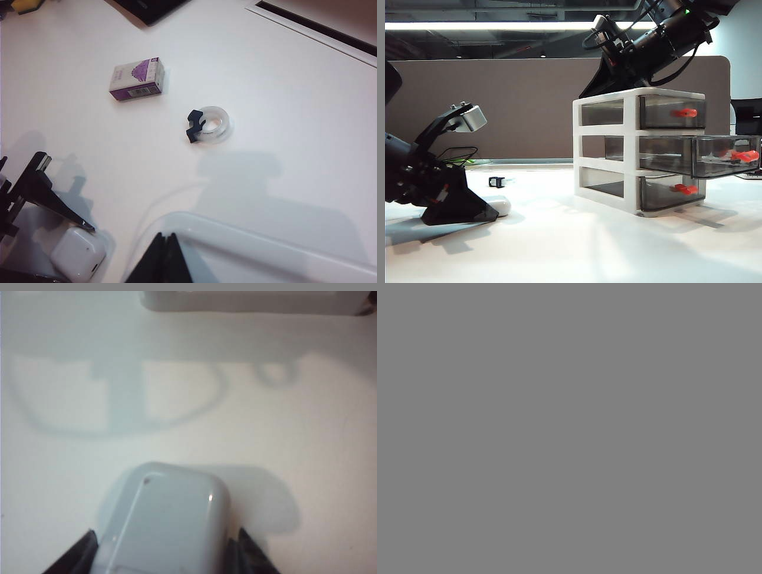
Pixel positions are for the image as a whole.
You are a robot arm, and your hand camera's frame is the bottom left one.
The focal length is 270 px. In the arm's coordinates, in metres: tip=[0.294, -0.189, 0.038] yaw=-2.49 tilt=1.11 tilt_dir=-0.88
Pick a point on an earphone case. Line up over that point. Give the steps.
Earphone case: pixel (168, 518)
Spot straight below the gripper: (167, 540)
Offset right in the picture ≈ 0.001 m
Offset up in the picture ≈ 0.005 m
Picture right, in the arm's axes = (cos(yaw), sin(yaw)) = (cos(-2.49), sin(-2.49)) = (-0.795, -0.606)
Picture up, in the arm's axes = (-sin(yaw), cos(yaw)) = (0.606, -0.795)
Move = offset right × picture right + offset up × picture up = 0.001 × (-0.795, -0.606) + 0.005 × (0.606, -0.795) = (0.002, -0.005) m
New position = tip + move = (0.294, -0.189) + (0.002, -0.005) = (0.296, -0.194) m
Distance to move = √(0.002² + (-0.005)²) = 0.005 m
Lined up before moving (within 0.02 m)? 0.005 < 0.02, so yes
